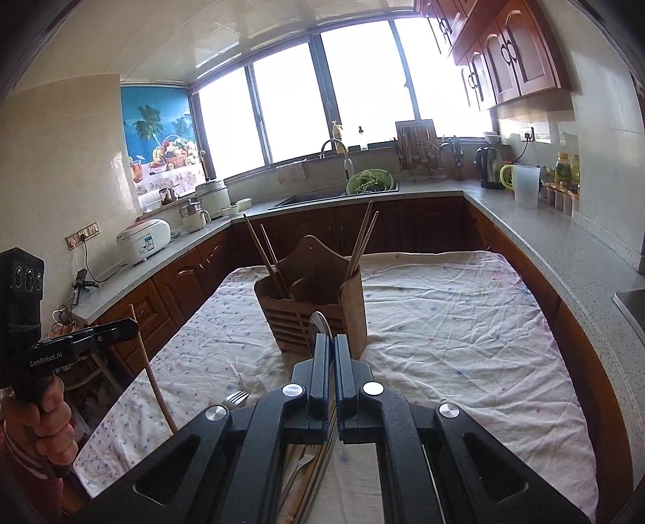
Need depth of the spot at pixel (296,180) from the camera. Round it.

Around 1.9 m.

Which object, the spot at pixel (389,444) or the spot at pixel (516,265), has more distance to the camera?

The more distant is the spot at pixel (516,265).

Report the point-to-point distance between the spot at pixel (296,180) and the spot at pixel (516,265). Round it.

Around 1.7 m, point to point.

